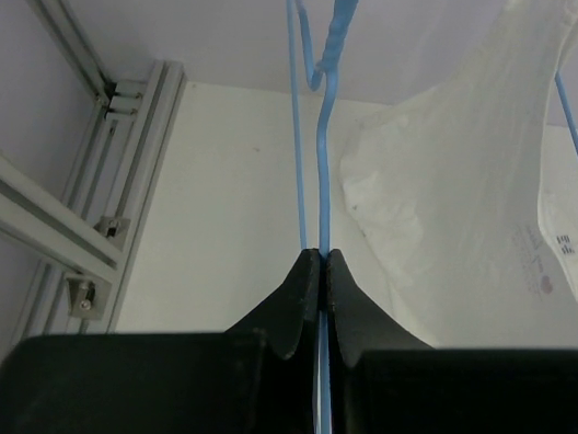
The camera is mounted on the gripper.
**Question:** Which is farther out, point (476, 327) or point (232, 124)?
**Answer:** point (232, 124)

**Question:** Range to point (301, 110)? Give it in inches. Digits only.
**Answer:** 25.1

**Question:** Need depth of point (418, 73) from the camera. Give it in inches. Digits only.
**Answer:** 22.5

